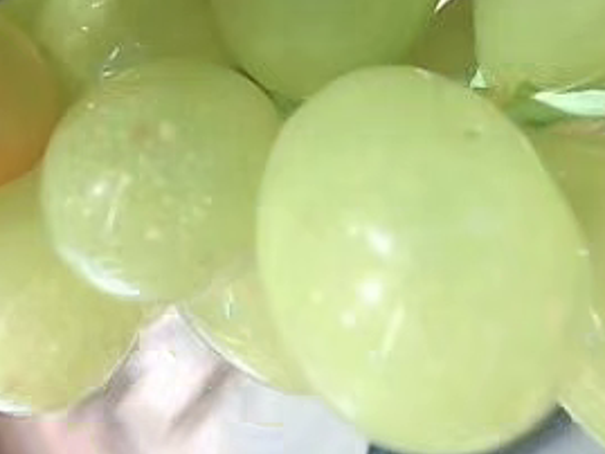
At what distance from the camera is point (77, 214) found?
6.8 centimetres

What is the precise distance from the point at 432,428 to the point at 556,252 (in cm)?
1.8

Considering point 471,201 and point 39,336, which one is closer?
point 471,201

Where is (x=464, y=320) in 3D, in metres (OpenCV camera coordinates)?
(0.013, 0.007, 0.056)

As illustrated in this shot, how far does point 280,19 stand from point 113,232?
0.026 metres

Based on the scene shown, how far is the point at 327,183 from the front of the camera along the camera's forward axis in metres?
0.062

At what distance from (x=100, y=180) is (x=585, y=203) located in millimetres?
45

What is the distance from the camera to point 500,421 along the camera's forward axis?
0.197 ft

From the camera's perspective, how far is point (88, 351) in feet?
0.284

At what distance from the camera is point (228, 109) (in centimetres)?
7.0

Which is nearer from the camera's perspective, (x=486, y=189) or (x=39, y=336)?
(x=486, y=189)

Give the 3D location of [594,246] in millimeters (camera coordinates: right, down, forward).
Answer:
(27, 2, 64)

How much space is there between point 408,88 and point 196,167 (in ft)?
0.069

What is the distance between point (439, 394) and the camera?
5.8 centimetres

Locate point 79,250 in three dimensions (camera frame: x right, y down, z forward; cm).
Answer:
(-2.1, 0.2, 6.9)

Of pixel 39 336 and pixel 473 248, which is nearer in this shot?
pixel 473 248

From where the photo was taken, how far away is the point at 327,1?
0.067m

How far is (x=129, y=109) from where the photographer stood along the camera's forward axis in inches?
2.71

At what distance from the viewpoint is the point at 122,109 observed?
0.069m

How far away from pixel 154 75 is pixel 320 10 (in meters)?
0.018
